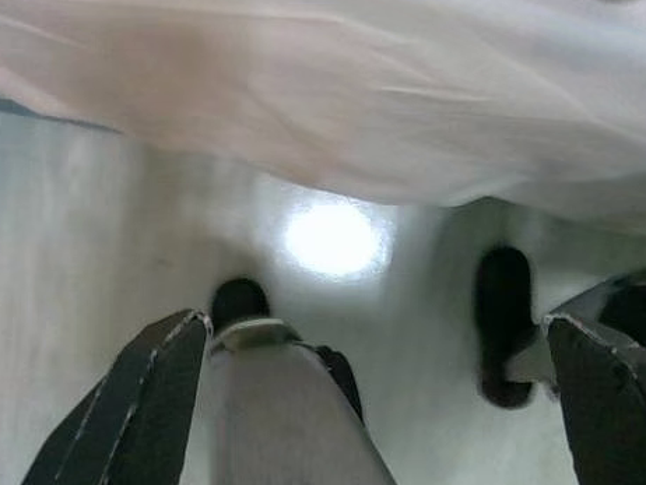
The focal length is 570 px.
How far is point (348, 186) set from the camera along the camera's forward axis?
0.357 m

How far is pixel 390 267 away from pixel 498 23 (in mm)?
454

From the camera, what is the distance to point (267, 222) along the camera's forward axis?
0.622 metres

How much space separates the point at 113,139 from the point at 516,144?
0.458 meters

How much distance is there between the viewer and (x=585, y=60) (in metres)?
0.210

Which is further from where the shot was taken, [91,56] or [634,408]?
[91,56]

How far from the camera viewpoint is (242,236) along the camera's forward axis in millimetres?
621

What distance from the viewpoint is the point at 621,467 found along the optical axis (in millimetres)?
81

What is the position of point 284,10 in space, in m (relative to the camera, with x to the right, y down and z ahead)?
(-0.013, -0.081, 0.204)

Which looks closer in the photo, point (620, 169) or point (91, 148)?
point (620, 169)

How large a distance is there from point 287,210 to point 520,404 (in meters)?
0.365

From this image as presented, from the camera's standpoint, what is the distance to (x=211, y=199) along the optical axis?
2.010 ft

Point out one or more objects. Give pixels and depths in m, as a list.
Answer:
- pale floor [16, 257]: 0.602 m

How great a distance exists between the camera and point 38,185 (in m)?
0.597

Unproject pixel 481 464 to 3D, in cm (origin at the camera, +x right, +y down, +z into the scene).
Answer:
(19.6, 27.4, 68.3)

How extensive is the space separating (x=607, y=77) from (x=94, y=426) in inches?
8.41

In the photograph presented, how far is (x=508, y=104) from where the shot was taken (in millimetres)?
223

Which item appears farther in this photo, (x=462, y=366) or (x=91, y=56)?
(x=462, y=366)
